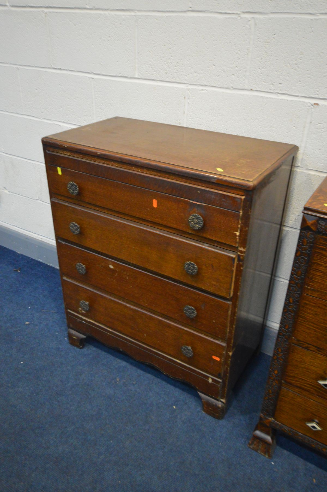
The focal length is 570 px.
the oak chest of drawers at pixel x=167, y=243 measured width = 0.70 meters
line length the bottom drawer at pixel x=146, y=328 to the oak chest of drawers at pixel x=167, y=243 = 0.34 meters
